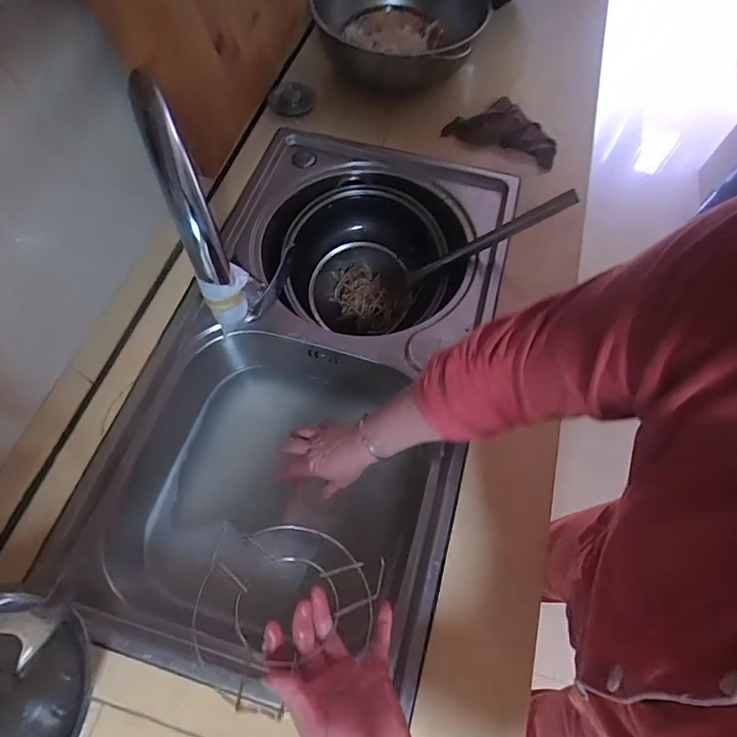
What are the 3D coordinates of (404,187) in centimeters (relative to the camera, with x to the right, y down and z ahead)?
(6.1, -30.8, 77.6)

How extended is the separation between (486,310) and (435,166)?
27.3 cm

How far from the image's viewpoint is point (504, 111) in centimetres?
74.9

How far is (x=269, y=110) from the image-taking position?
2.514ft

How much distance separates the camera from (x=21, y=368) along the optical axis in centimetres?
47.2

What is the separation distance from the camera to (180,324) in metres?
0.596

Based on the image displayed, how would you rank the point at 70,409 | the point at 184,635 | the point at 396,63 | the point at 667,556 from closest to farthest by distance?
the point at 667,556
the point at 184,635
the point at 70,409
the point at 396,63

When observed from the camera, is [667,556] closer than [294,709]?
Yes

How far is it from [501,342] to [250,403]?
0.464m

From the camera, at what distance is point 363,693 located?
35.7 centimetres

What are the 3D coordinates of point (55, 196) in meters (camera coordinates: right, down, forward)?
(-0.317, -0.174, 0.462)

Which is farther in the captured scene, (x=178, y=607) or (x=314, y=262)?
(x=314, y=262)

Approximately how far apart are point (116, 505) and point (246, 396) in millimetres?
236

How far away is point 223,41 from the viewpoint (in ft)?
1.756

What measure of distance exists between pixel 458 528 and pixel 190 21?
2.050 ft

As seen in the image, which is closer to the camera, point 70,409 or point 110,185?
point 110,185

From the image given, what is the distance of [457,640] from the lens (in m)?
0.471

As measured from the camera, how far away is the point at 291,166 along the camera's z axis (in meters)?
0.761

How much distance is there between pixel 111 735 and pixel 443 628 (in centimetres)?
32.8

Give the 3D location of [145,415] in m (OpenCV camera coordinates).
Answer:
(-0.292, 0.062, 0.598)

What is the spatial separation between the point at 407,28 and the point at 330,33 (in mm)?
164

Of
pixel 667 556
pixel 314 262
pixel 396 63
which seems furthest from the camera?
pixel 314 262

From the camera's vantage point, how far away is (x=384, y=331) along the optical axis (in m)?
0.785
